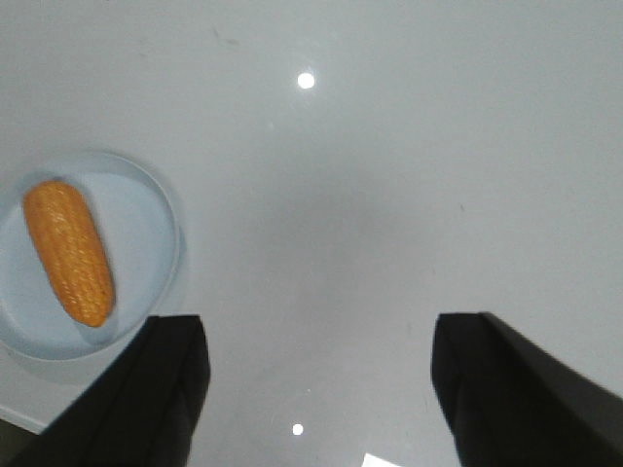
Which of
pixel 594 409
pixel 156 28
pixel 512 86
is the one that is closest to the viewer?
pixel 594 409

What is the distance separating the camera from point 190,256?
0.43 metres

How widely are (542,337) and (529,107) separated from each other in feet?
0.67

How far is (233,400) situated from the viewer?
1.303ft

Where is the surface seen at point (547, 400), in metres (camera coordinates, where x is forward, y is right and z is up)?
(0.077, 0.038, -0.028)

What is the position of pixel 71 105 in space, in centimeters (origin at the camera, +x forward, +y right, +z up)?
(47.0, -23.0, 11.4)

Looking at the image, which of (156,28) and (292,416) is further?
(156,28)

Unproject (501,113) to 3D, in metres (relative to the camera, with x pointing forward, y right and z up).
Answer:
(0.439, 0.176, 0.099)

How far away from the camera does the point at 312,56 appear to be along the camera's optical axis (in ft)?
1.52

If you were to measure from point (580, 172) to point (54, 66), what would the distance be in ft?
1.66

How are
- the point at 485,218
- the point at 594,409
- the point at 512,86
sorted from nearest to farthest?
the point at 594,409 < the point at 485,218 < the point at 512,86

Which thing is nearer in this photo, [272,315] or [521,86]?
[272,315]

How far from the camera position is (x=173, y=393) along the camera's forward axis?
0.276 feet

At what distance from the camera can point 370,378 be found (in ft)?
1.29

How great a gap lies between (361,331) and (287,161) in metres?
0.17

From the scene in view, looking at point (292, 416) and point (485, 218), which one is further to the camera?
point (485, 218)

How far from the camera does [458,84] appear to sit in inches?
17.64

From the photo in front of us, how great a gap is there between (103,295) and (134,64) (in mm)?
229

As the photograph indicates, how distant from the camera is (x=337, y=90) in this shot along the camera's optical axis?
45.4cm

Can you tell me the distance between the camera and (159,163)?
449 mm

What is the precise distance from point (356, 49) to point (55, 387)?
0.41 m

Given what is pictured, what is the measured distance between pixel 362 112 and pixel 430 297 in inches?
7.05

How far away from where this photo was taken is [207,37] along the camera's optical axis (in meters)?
0.48
